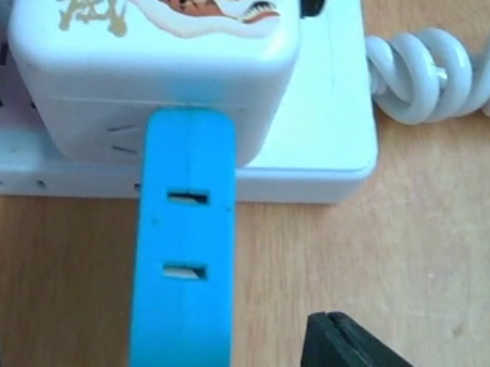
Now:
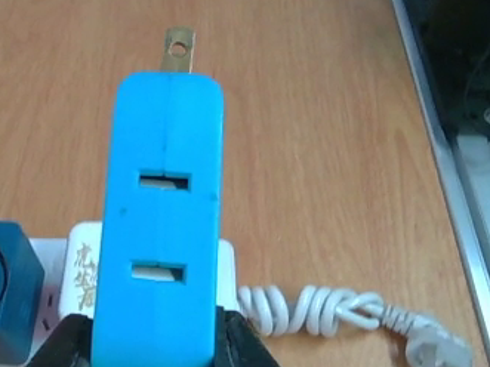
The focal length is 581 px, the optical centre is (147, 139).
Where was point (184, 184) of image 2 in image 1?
moved
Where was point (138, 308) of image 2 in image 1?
moved
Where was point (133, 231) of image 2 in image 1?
moved
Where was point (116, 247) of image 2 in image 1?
moved
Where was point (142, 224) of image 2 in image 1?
moved
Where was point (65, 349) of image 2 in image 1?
on the gripper
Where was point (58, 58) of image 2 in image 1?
out of view
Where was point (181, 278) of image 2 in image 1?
moved
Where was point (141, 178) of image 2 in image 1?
moved
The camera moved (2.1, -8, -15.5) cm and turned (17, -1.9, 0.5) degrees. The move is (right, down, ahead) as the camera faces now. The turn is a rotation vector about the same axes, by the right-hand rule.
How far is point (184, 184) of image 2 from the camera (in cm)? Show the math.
Match in image 1: it moved, so can't triangulate
Depth by eye ~ 8.4 cm
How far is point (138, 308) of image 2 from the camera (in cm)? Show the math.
Match in image 1: it moved, so can't triangulate
Depth by eye ~ 7.7 cm
